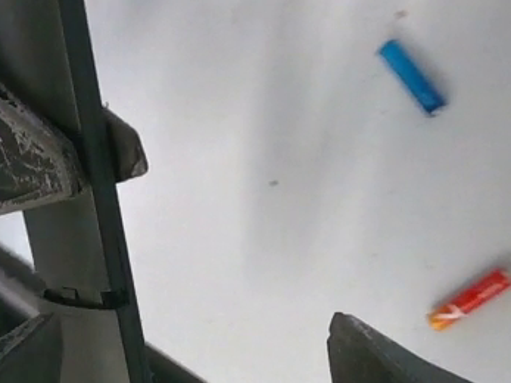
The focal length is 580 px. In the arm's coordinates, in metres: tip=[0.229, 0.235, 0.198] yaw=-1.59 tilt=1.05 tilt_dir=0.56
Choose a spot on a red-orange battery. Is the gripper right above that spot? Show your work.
Red-orange battery: pixel (482, 290)
Spot straight below the gripper: (453, 269)
Offset right in the picture ≈ 0.015 m
Offset up in the picture ≈ -0.009 m
Picture right, in the arm's axes = (cos(yaw), sin(yaw)) = (cos(-1.59), sin(-1.59)) = (-0.019, -1.000)
Picture up, in the arm's axes = (-sin(yaw), cos(yaw)) = (1.000, -0.019)
Move = offset right × picture right + offset up × picture up = 0.015 × (-0.019, -1.000) + (-0.009) × (1.000, -0.019) = (-0.009, -0.015) m
New position = tip + move = (0.229, 0.235) + (-0.009, -0.015) = (0.220, 0.220) m
Length of the move = √((-0.009)² + (-0.015)²) = 0.017 m
Lined up (within 0.02 m)? 0.017 < 0.02, so yes
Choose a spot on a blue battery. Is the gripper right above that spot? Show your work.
Blue battery: pixel (393, 53)
Spot straight below the gripper: (453, 269)
Offset right in the picture ≈ -0.025 m
Offset up in the picture ≈ 0.104 m
Picture right, in the arm's axes = (cos(yaw), sin(yaw)) = (cos(-1.59), sin(-1.59)) = (-0.019, -1.000)
Picture up, in the arm's axes = (-sin(yaw), cos(yaw)) = (1.000, -0.019)
Move = offset right × picture right + offset up × picture up = -0.025 × (-0.019, -1.000) + 0.104 × (1.000, -0.019) = (0.104, 0.023) m
New position = tip + move = (0.229, 0.235) + (0.104, 0.023) = (0.333, 0.258) m
Length of the move = √(0.104² + 0.023²) = 0.107 m
Lined up (within 0.02 m)? 0.107 ≥ 0.02, so no
